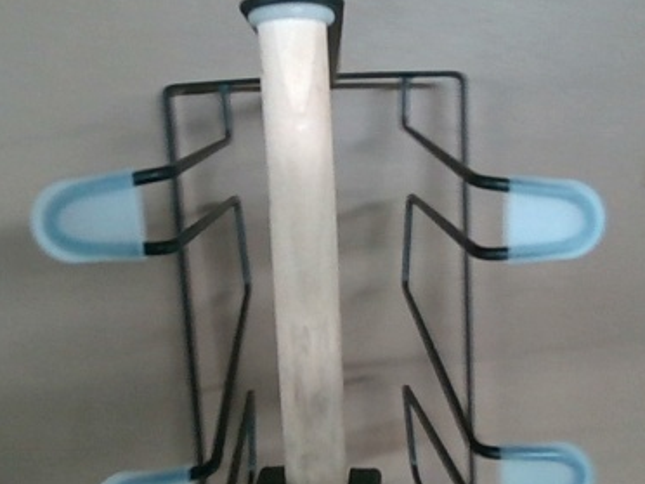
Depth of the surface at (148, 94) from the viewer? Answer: 0.303 m.
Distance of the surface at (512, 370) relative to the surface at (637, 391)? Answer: 0.074 m.
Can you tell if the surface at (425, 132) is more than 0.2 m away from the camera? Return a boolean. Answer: True
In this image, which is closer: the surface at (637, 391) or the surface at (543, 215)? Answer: The surface at (543, 215).
